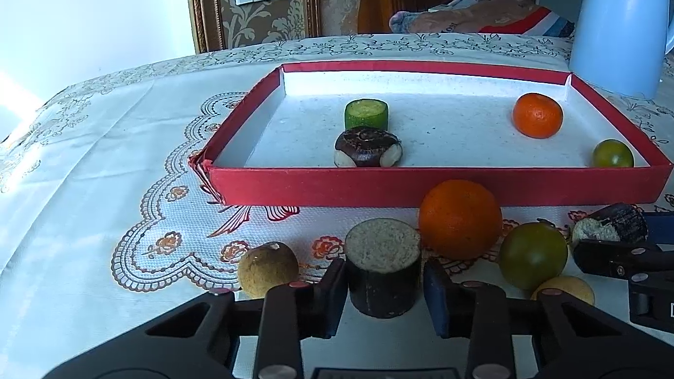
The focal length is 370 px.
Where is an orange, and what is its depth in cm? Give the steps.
Position in the image: (461, 217)
Edge pixels: (418, 219), (501, 219)
Size in pixels = 501 - 418 = 83 px
Actual size ~ 4.2 cm
Distance from the camera = focal length * actual size / size in pixels = 370 * 4.2 / 83 = 18.7 cm
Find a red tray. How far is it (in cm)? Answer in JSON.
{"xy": [271, 151], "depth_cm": 27.2}
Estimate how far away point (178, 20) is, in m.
0.70
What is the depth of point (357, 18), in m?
1.22
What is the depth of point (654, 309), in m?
0.10
